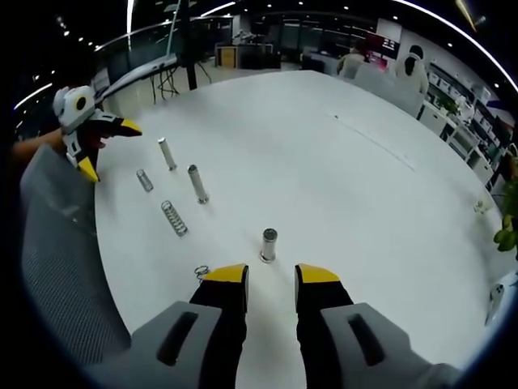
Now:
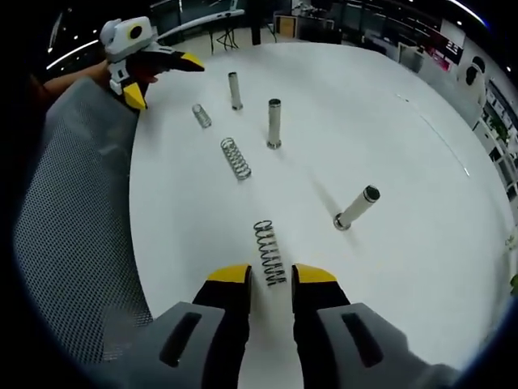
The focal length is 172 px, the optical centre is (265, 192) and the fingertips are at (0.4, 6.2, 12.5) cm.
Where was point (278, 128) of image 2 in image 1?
[202, 188]
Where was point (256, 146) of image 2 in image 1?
[189, 203]
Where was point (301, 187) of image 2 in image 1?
[228, 234]
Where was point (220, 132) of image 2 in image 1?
[161, 194]
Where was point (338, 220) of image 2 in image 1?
[262, 255]
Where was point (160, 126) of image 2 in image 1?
[114, 191]
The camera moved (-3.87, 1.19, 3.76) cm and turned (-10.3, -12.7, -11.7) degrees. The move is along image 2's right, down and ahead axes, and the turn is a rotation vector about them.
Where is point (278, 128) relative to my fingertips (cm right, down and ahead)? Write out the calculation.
Same point in image 1: (202, 188)
Lens distortion: too large to triangulate
Depth ≈ 16.7 cm
Right of the camera ≈ 1.3 cm
Down from the camera ≈ -6.6 cm
From the fingertips = (right, down, depth) - fingertips = (1.3, -6.6, 16.7) - (0.4, 6.2, 12.5) = (0.9, -12.8, 4.2) cm
Between the fingers? no
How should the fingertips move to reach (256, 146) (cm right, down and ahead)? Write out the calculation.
Same point in image 1: (189, 203)
Lens distortion: too large to triangulate
Depth ≈ 18.9 cm
Right of the camera ≈ -1.1 cm
Down from the camera ≈ -5.2 cm
From the fingertips = (right, down, depth) - fingertips = (-1.1, -5.2, 18.9) - (0.4, 6.2, 12.5) = (-1.5, -11.4, 6.4) cm
Between the fingers? no
